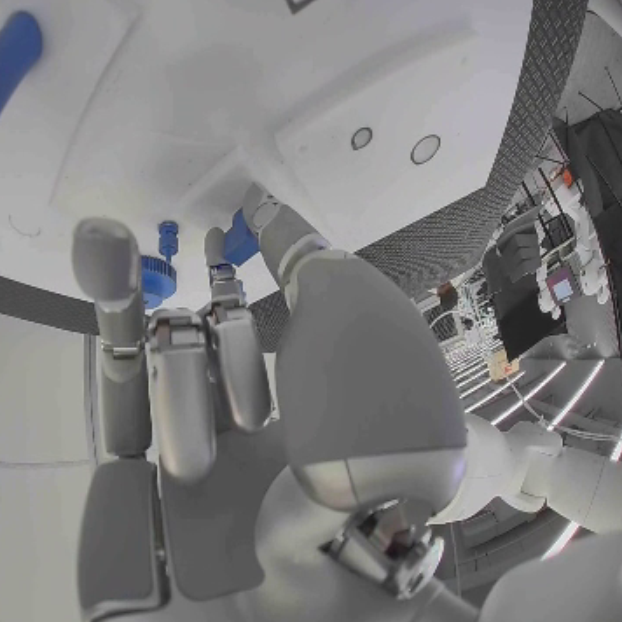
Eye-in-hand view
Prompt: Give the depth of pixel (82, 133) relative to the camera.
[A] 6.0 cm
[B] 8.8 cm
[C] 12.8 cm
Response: [A] 6.0 cm

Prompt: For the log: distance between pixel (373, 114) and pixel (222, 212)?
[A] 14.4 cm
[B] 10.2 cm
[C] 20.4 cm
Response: [B] 10.2 cm

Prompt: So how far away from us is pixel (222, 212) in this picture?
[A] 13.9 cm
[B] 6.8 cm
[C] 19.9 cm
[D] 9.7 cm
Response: [A] 13.9 cm

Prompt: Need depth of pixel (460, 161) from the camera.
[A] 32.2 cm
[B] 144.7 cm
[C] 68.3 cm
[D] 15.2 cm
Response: [D] 15.2 cm

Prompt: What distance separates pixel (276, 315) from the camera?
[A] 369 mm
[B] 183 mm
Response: [A] 369 mm

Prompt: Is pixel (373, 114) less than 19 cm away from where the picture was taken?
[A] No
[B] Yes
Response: [B] Yes

